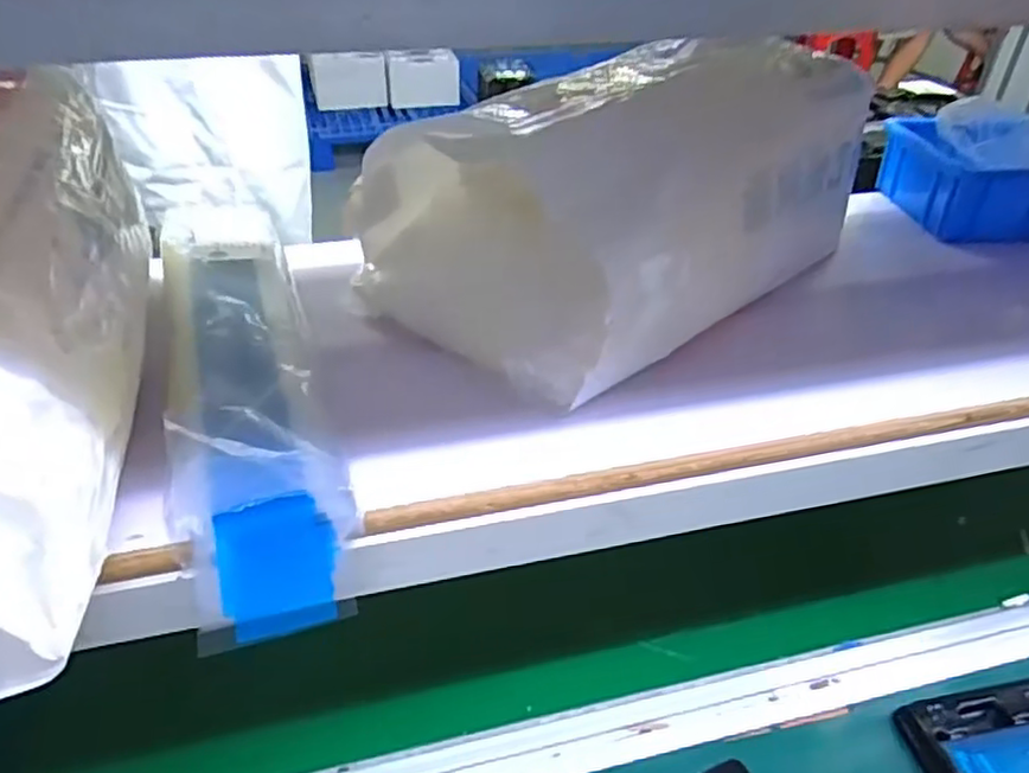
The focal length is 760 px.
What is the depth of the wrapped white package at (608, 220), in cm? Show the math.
Edge pixels: (351, 283), (869, 112)
True size: about 37.9 cm
Apparent size = sqrt((869 - 351)^2 + (283 - 112)^2) = 545 px
Depth = focal length * true size / apparent size = 760 * 37.9 / 545 = 52.9 cm
